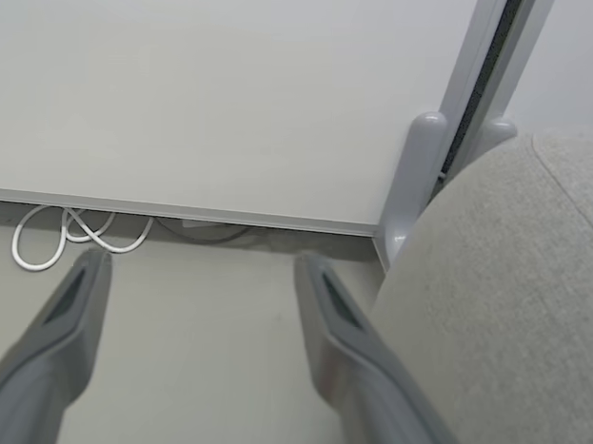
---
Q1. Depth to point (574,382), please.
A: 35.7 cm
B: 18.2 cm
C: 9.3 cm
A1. B

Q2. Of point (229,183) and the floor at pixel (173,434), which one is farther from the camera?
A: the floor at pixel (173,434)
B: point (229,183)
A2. B

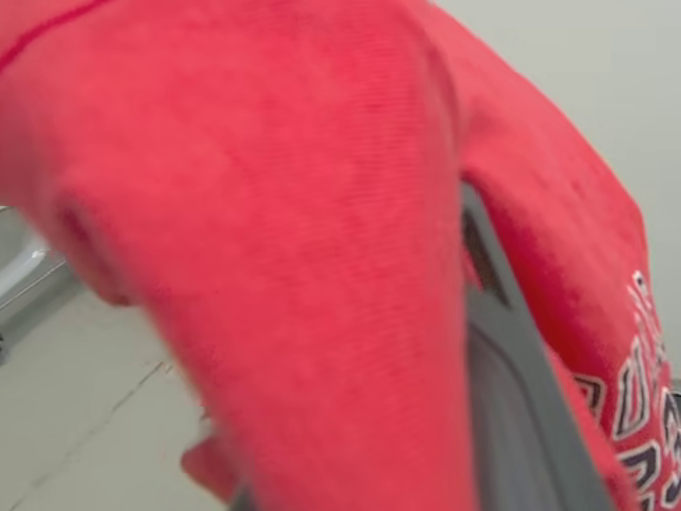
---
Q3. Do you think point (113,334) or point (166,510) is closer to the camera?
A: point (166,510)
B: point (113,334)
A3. A

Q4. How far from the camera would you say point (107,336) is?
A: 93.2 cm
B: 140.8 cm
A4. A

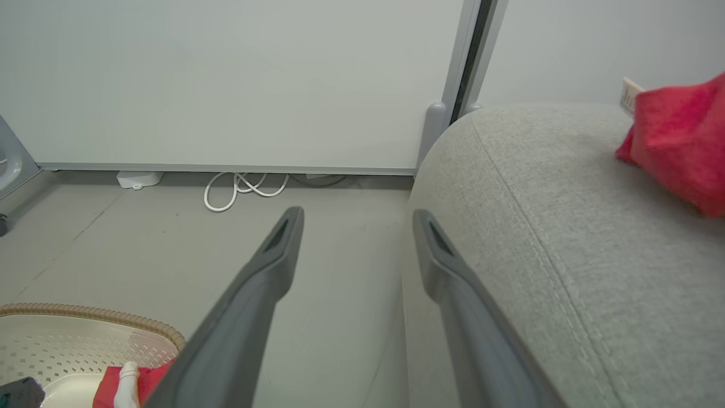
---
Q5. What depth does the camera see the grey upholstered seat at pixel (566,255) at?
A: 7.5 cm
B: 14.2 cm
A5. B

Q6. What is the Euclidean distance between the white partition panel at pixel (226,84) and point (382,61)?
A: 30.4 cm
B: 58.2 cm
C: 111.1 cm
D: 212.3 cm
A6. A

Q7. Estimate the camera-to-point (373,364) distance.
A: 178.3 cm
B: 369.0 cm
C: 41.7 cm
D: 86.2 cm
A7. C

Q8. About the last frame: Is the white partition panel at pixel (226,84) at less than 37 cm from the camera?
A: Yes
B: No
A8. B

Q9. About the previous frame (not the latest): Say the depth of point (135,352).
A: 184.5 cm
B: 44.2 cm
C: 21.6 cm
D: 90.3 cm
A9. D

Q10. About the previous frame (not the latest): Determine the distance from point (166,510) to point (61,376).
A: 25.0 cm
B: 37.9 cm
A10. A

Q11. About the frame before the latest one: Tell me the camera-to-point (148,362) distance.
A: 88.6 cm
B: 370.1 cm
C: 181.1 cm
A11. A

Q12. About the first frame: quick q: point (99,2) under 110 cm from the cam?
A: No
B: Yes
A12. B

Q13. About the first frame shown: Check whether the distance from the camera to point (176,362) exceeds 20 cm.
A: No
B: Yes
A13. B

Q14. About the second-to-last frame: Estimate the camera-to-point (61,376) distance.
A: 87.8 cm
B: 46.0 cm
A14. A

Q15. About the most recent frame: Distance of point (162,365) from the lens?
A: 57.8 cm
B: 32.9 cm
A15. B

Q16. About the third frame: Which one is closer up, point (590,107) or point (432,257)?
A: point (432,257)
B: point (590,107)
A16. A

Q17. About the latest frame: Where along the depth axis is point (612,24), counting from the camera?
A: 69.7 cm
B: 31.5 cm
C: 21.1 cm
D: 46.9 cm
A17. D

